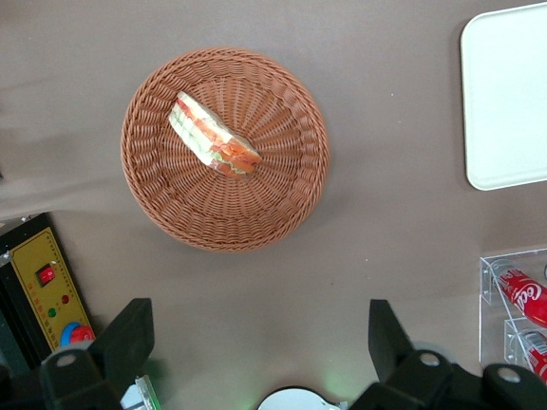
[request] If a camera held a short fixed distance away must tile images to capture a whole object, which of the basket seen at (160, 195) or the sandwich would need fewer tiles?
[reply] the sandwich
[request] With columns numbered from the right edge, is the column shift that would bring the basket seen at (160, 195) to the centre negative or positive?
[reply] negative
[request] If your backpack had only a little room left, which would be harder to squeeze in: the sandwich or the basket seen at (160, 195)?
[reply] the basket
